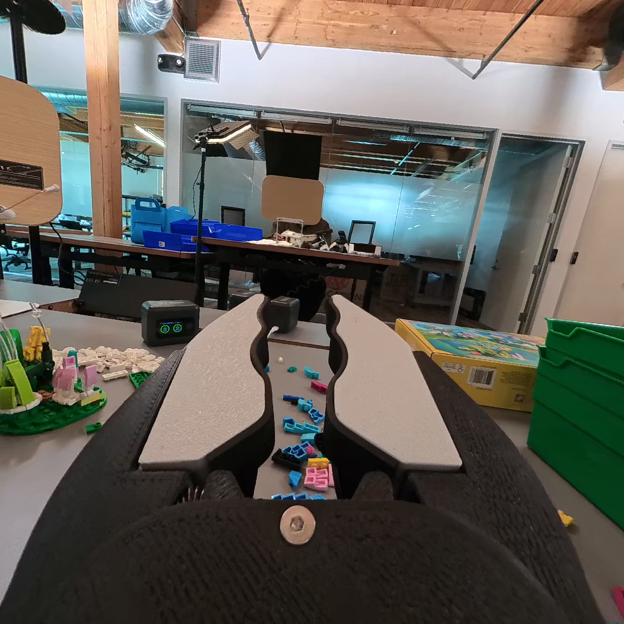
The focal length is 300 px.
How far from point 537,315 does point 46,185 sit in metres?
4.77

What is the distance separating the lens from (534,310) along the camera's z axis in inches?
155.18

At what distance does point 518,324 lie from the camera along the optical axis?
161.55 inches

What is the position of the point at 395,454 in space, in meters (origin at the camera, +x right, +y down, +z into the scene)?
(0.018, 0.031, 0.065)

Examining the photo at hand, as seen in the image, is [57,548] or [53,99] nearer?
[57,548]

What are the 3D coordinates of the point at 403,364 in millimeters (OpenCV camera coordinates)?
(27, 16, 90)

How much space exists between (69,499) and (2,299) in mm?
745

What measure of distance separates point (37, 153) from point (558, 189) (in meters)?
4.90

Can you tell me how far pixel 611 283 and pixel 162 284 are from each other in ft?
16.86

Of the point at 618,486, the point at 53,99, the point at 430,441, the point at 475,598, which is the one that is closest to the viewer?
the point at 475,598

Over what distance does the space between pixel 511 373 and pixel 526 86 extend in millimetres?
4486

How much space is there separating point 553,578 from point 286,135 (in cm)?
169.7

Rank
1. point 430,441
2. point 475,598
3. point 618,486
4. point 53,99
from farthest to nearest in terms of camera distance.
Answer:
point 53,99 → point 618,486 → point 430,441 → point 475,598

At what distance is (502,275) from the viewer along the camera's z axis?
179.59 inches

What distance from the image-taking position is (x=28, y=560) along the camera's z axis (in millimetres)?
46

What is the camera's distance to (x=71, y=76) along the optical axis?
3.44 metres

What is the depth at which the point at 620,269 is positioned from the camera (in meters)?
3.82

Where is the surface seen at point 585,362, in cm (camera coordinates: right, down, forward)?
(21.8, 4.1, 24.9)

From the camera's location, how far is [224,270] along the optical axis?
211.6 cm

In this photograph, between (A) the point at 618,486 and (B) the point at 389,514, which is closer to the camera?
(B) the point at 389,514

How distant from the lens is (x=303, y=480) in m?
0.22

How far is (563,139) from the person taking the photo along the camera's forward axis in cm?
354.1
